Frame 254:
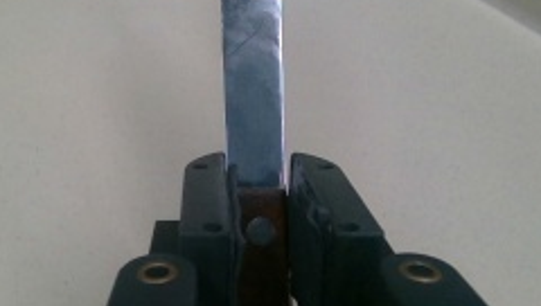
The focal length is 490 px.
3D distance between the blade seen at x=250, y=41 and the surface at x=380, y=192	79 millimeters
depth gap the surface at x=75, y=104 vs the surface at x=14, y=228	28 millimeters
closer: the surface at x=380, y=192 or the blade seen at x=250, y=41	the blade seen at x=250, y=41
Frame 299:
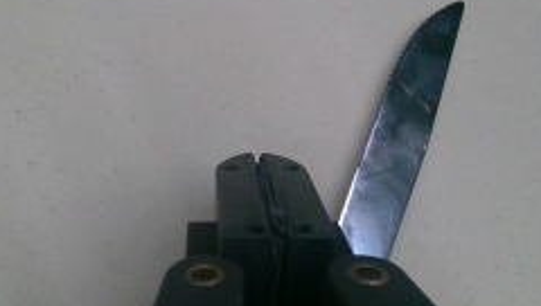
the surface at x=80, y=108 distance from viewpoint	113 millimeters
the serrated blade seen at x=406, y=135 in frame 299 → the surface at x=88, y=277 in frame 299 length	89 millimeters
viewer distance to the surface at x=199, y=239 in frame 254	73 millimeters
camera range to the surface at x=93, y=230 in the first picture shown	137 millimeters
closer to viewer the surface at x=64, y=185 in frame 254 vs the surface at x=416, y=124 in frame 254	the surface at x=64, y=185 in frame 254
